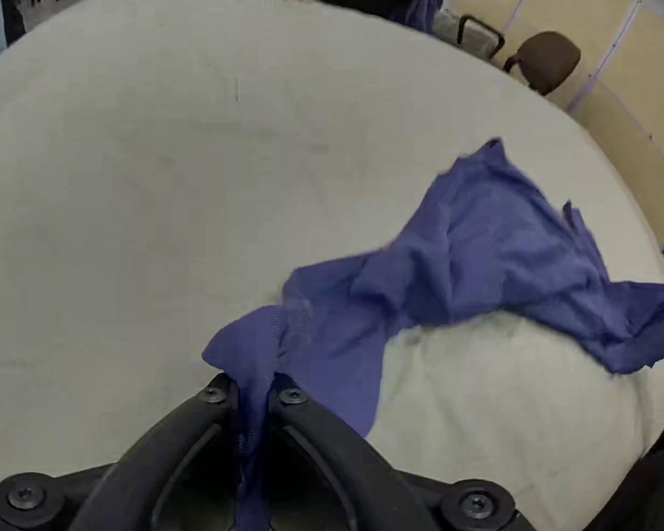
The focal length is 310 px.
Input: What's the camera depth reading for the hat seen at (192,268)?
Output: No hat in view, so I can't say.
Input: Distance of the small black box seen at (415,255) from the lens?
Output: I can't answer that: there isn't a small black box in the photo.
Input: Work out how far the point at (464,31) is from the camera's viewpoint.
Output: Somewhere near 1.334 metres.
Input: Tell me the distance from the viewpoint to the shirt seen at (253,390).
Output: It's about 0.095 metres away.
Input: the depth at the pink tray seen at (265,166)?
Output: No pink tray in view, so I can't say.
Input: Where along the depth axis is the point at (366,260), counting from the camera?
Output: I'd estimate 0.229 metres.
